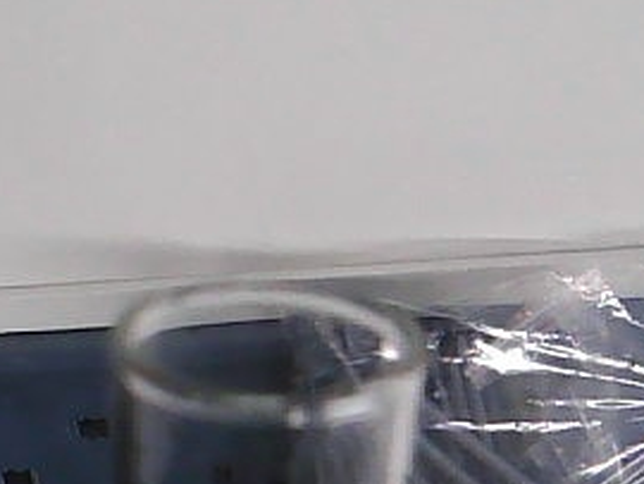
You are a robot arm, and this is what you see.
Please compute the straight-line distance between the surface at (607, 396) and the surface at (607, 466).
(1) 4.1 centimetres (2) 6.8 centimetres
1
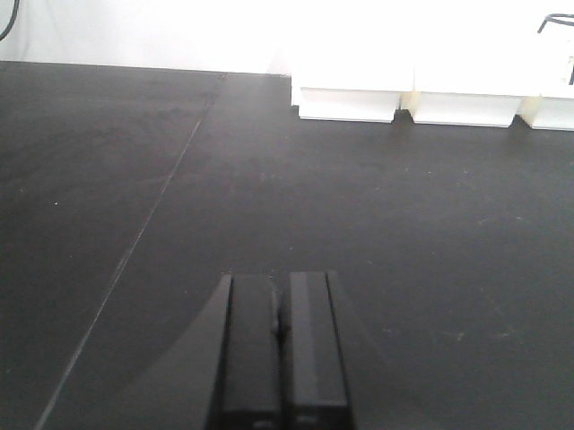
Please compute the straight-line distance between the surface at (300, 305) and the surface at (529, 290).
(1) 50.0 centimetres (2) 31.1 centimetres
2
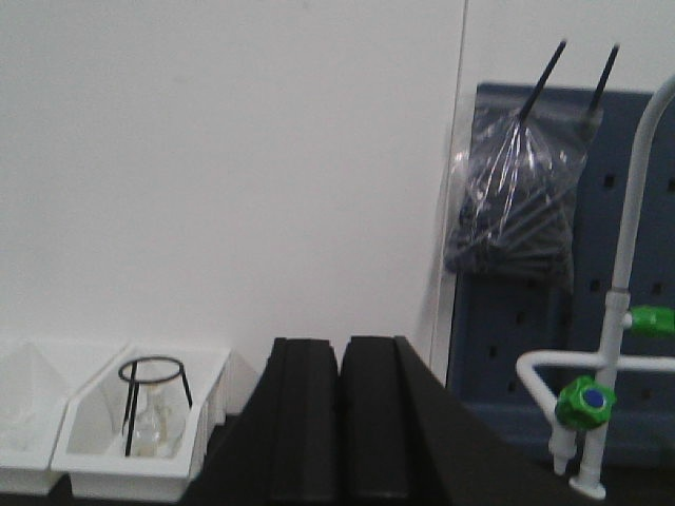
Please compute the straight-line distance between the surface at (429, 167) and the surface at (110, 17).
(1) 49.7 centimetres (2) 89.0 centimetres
1
